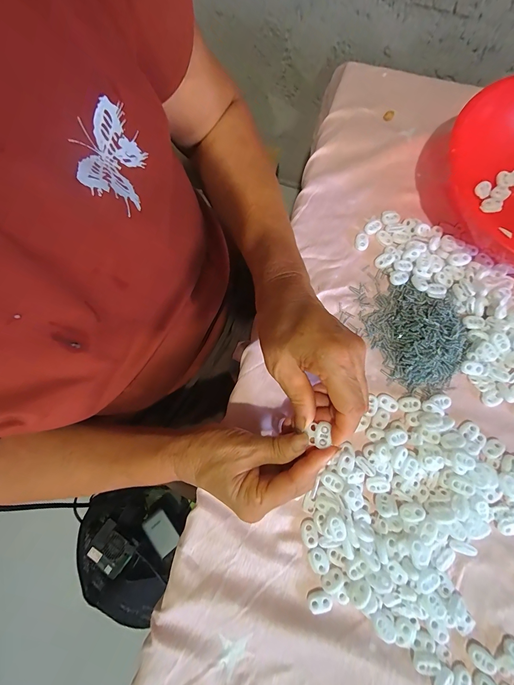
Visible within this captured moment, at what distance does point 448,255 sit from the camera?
0.343 meters

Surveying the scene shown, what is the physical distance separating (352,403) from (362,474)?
0.389 ft

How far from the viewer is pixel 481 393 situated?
31.6 centimetres

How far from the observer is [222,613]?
0.870 ft

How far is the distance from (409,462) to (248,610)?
0.657 feet

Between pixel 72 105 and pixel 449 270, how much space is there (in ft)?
1.217

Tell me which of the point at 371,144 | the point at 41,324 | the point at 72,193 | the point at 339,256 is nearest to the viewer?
the point at 72,193

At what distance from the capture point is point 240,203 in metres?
0.272

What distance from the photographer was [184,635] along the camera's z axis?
26.6 centimetres

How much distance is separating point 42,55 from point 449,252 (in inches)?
15.17

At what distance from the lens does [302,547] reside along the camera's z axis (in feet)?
0.935

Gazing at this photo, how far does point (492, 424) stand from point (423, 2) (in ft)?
2.340

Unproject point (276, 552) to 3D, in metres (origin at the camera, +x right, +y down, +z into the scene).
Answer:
(0.018, 0.199, 0.281)

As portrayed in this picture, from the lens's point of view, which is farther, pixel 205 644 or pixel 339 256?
pixel 339 256

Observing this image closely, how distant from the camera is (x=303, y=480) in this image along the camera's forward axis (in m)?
0.234

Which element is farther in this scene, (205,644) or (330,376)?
(205,644)

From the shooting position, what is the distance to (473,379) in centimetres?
31.8

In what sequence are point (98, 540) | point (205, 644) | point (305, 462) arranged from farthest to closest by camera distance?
point (98, 540) → point (205, 644) → point (305, 462)

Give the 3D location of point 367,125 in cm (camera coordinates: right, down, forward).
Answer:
(15.1, -29.7, 40.6)

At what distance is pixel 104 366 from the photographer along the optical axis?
253 millimetres

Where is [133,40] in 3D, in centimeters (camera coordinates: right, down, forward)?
(-7.3, -17.8, 17.6)

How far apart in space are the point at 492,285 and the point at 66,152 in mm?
402

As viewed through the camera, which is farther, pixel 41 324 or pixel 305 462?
pixel 305 462
